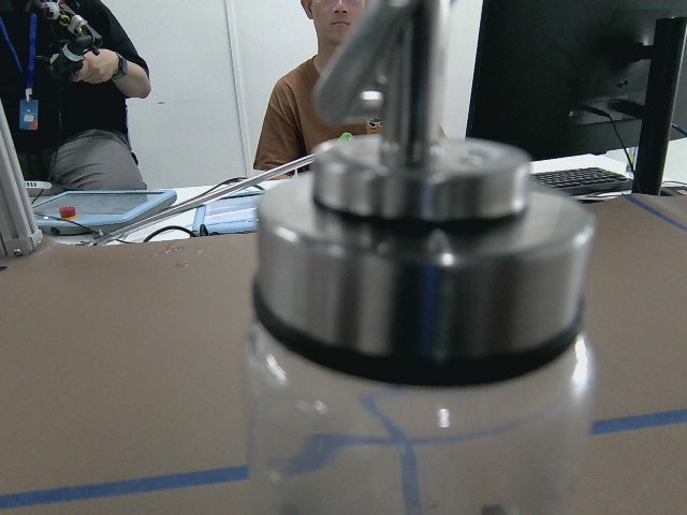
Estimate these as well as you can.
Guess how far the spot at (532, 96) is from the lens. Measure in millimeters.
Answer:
743 millimeters.
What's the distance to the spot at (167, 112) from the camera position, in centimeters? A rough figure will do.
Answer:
236 centimeters.
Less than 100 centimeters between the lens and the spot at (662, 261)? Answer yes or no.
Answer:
Yes.
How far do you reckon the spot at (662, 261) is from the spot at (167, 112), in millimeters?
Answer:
2292 millimeters.
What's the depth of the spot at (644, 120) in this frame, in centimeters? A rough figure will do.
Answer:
75 centimeters.
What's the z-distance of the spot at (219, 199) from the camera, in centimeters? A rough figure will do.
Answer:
106 centimeters.
